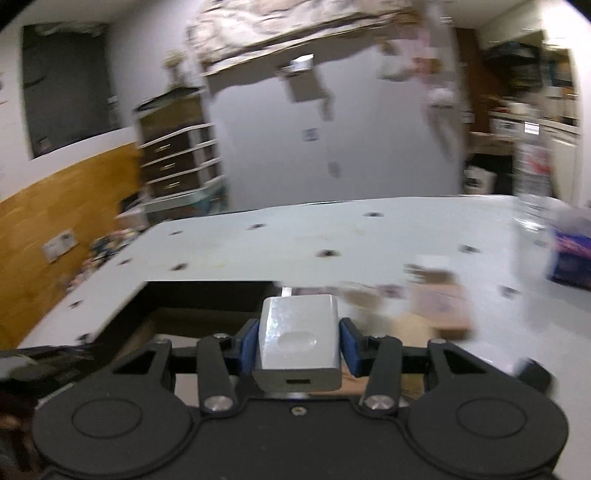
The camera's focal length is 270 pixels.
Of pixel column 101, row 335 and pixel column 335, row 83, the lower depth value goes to pixel column 101, row 335.
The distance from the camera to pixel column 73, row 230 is 0.93 metres.
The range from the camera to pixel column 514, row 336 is 0.21 metres.
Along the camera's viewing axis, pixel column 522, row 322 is 0.22 metres out.
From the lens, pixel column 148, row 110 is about 0.99 metres away.
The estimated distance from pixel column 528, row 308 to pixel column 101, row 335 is 0.49 metres.
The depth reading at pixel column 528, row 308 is 0.24 metres.
